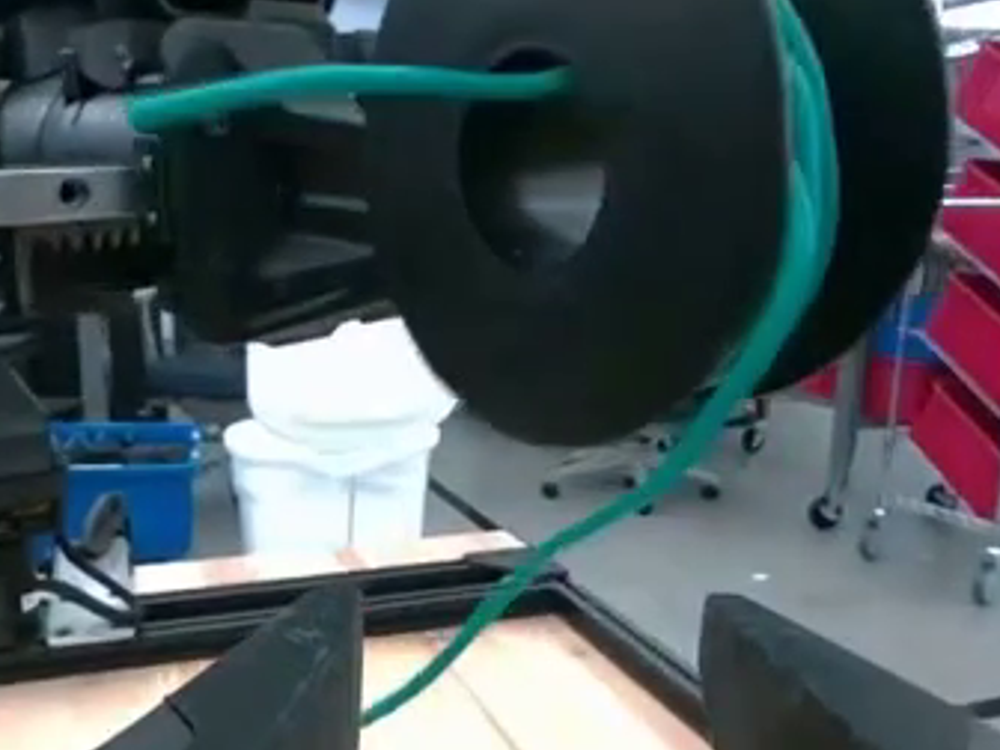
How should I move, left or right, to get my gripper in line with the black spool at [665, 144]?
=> Right.
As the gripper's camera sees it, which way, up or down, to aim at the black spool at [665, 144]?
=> Up.
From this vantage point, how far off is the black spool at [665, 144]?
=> 0.100 m.
